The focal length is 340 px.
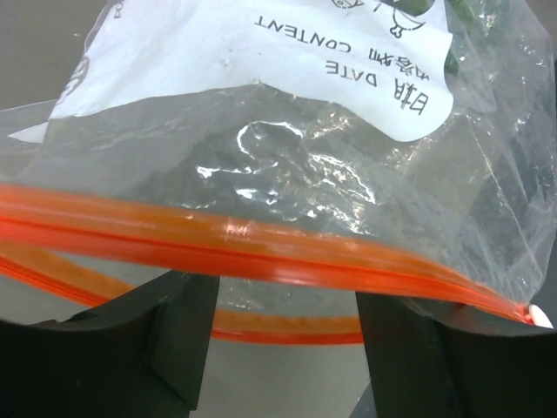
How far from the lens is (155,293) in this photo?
0.09m

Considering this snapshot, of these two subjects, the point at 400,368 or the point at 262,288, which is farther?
the point at 262,288

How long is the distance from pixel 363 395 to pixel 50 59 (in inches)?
10.23

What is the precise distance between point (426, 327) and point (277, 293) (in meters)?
0.13

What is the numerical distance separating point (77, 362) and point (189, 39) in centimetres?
16.2

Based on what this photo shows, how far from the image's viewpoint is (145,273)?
0.19m

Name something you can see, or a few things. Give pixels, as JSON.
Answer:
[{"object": "white label", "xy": [348, 52]}]

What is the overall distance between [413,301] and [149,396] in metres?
0.07

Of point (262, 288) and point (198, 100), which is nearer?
point (198, 100)

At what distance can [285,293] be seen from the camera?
196 mm

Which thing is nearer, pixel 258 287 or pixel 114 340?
pixel 114 340

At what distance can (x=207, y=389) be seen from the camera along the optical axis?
18.1cm

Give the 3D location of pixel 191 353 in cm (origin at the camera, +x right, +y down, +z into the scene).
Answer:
(-2.9, 4.5, 10.6)

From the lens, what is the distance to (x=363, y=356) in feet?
0.64

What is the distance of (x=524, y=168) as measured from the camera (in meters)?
0.22

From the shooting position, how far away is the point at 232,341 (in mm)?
185

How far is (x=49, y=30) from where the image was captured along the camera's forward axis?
0.630 ft

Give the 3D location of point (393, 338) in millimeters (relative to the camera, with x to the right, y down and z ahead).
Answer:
(30, 34, 90)
